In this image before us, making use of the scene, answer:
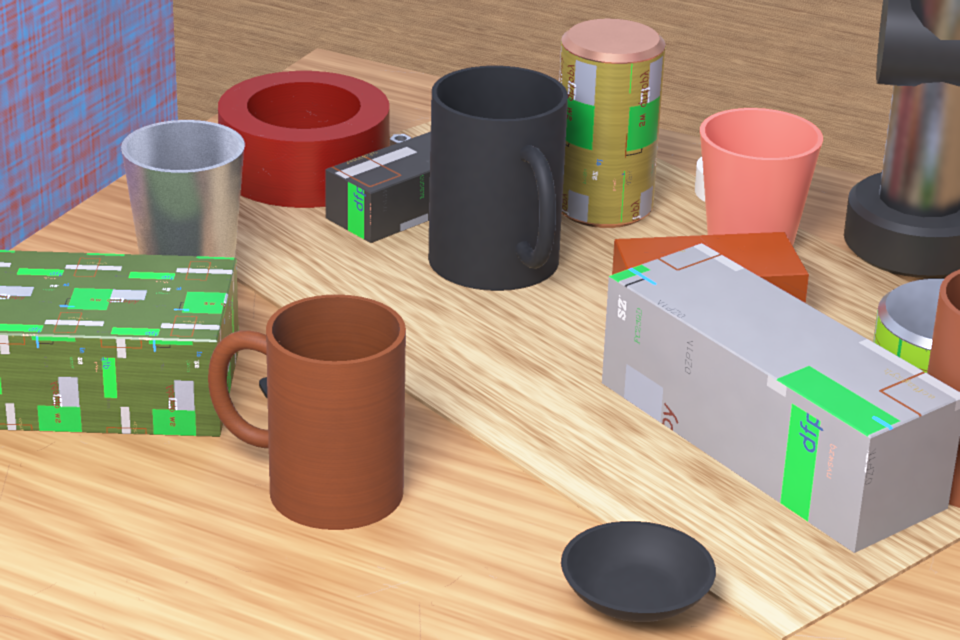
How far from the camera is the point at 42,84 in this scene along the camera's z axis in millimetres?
1618

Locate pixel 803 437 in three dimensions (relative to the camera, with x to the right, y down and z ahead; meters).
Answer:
(0.166, 0.060, 1.135)

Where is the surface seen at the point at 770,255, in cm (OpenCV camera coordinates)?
(17.4, -3.9, 132.4)

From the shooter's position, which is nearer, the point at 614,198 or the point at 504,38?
the point at 614,198

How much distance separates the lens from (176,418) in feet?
3.953

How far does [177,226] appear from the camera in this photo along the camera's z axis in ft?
4.178

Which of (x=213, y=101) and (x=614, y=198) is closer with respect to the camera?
(x=614, y=198)

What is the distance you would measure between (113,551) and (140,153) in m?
0.284

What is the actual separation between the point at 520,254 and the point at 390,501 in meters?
0.245

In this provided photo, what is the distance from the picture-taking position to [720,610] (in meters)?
1.089

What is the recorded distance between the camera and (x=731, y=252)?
132.6 cm

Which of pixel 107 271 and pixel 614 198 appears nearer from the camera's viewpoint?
pixel 107 271

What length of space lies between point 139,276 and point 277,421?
6.47 inches

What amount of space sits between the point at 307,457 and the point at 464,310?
0.242m

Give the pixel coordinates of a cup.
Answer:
(756, 180)

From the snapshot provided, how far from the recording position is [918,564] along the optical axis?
3.698 feet

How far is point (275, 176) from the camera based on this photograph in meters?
1.439

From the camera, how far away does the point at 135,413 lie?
1204mm
